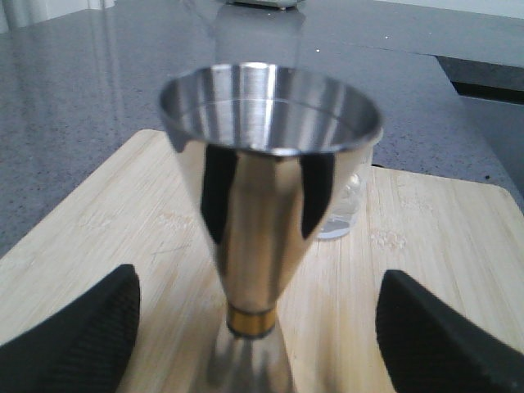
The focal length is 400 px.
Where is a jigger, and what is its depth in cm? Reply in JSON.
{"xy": [270, 138], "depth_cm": 10.5}
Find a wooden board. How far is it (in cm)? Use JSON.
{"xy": [452, 232], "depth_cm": 24.3}
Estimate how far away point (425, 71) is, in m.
0.595
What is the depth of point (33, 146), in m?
0.316
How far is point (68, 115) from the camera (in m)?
0.367
